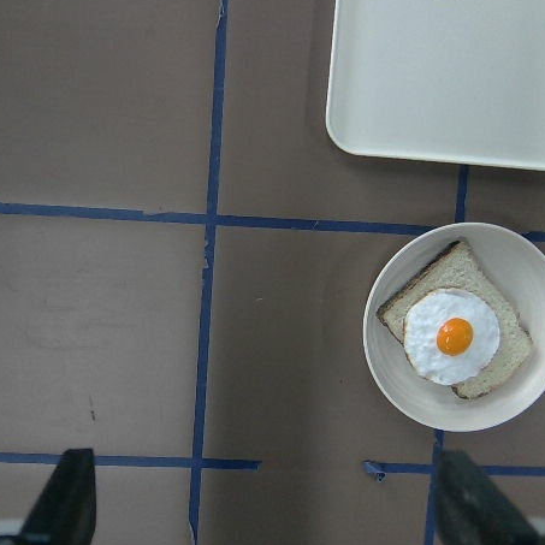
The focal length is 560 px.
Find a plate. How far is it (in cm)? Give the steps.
Location: (515, 264)
Edges: (466, 223), (466, 431)
Apparent size = 431 − 223 = 208 px
Actual size ≈ 19.9 cm
Depth = focal length × actual size ÷ apparent size = 560 × 19.9 ÷ 208 = 53.6 cm
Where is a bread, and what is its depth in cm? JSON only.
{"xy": [456, 267], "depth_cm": 52.5}
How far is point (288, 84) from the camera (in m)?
0.522
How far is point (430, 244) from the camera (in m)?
0.523
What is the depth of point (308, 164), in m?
0.529
